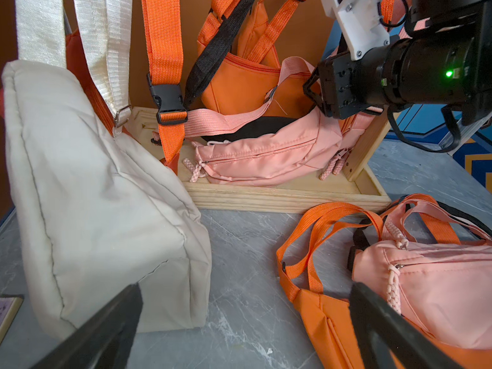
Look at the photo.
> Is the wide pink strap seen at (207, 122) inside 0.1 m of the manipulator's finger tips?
No
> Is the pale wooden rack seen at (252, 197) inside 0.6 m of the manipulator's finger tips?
Yes
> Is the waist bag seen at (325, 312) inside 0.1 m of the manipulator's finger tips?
No
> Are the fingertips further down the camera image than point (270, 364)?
No
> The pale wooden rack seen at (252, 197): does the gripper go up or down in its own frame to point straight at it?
Down
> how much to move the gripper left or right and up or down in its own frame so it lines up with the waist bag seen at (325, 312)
0.100 m right / 0.184 m down
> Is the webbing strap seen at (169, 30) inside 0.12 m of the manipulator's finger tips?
No
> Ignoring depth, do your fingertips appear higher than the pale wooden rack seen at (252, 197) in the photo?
No
